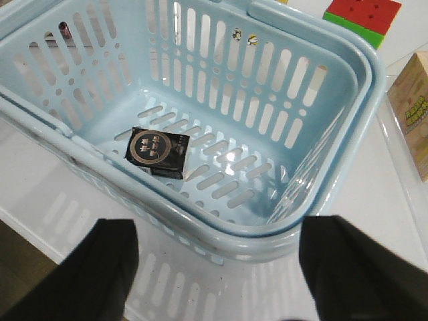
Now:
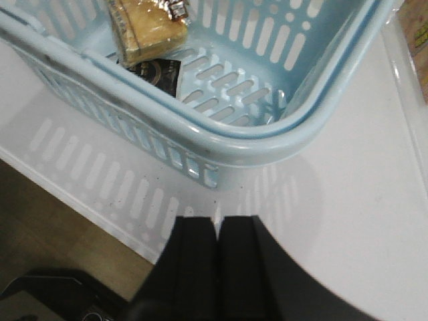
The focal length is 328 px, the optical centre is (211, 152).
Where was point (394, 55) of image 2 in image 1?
[388, 132]
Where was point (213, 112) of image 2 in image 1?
[219, 187]
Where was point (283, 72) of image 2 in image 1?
[284, 149]
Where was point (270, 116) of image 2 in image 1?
[273, 191]
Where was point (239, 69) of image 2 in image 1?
[243, 145]
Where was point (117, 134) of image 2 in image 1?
[127, 208]
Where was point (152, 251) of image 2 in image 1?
out of view
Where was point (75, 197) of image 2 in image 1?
hidden
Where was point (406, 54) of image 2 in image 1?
[400, 131]
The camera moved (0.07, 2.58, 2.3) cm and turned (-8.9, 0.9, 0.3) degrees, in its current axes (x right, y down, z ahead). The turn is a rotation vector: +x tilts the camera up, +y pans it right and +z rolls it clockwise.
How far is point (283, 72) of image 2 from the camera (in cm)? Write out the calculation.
Match in image 1: (284, 149)
Lens distortion: small
Without the rotation = (284, 149) rotated by (8.9, -0.9, -0.3) degrees = (279, 97)
Shift in y = 97 − 72 = 25 px
Pixels from centre = 97 − 152 = -55 px
Depth = (focal length × move down − pixels from centre × move ahead) ÷ shift = (328 × 2.58 − (-55) × 2.3) ÷ 25 = (846.24 − (-126.5)) ÷ 25 = 972.74 ÷ 25 = 38.9 cm
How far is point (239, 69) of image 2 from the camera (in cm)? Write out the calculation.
Match in image 1: (243, 145)
Lens distortion: small
Without the rotation = (243, 145) rotated by (8.9, -0.9, -0.3) degrees = (238, 93)
Shift in y = 93 − 69 = 24 px
Pixels from centre = 93 − 152 = -59 px
Depth = (focal length × move down − pixels from centre × move ahead) ÷ shift = (328 × 2.58 − (-59) × 2.3) ÷ 24 = (846.24 − (-135.7)) ÷ 24 = 981.94 ÷ 24 = 40.9 cm
